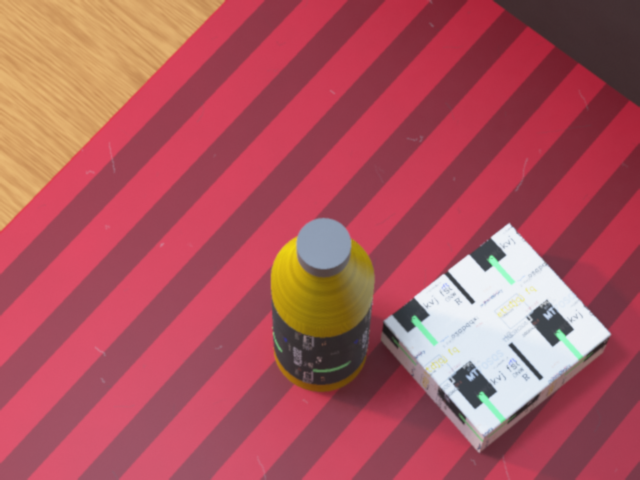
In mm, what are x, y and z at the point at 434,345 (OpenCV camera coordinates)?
(71, 65, 1186)

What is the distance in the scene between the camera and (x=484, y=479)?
1194 mm

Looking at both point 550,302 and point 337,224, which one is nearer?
point 337,224

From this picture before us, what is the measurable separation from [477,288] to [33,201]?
0.974 ft

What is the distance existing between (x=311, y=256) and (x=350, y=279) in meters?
0.04

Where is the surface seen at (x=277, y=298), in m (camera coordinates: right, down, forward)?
(-0.024, 0.033, 1.102)

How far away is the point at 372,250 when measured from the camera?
1.25 m

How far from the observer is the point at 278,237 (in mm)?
1252

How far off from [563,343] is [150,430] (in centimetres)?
26.2

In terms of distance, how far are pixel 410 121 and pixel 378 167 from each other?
0.04 m

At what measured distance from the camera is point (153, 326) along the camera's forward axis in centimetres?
122.9

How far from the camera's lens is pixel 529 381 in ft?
3.87

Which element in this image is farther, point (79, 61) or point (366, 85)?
point (79, 61)

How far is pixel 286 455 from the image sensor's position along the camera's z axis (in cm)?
119.9

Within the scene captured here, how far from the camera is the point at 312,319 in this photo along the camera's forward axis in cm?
109.4

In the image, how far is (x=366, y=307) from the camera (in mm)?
1108

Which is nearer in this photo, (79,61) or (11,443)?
(11,443)
